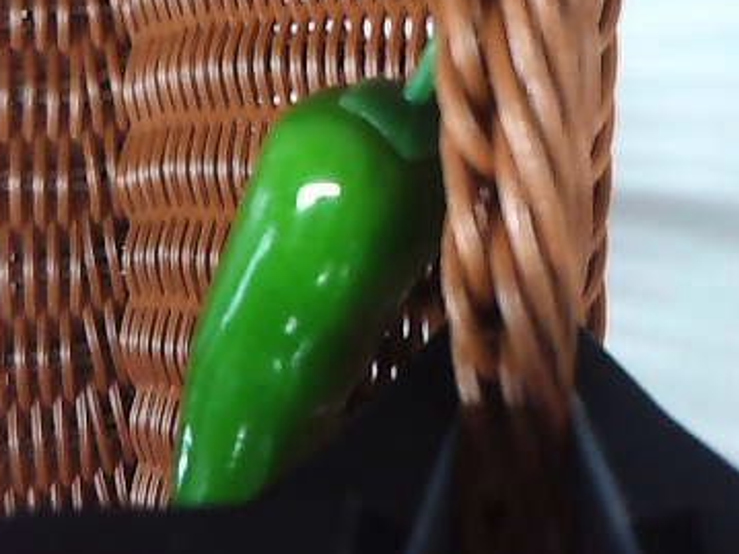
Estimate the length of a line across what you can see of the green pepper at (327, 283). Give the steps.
Physical size ≈ 3.0 cm
Opposite edges: (224, 246), (400, 310)
Apparent size = √((400 - 224)² + (310 - 246)²) = 187 px
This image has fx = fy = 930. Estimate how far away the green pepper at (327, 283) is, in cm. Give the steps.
Distance from the camera = focal length × physical size / apparent size = 930 × 3.0 / 187 = 14.9 cm
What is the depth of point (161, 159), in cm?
22.6
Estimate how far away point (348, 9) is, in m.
0.194
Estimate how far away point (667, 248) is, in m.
0.270
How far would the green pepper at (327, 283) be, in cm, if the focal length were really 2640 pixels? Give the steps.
Distance from the camera = focal length × physical size / apparent size = 2640 × 3.0 / 187 = 42.4 cm
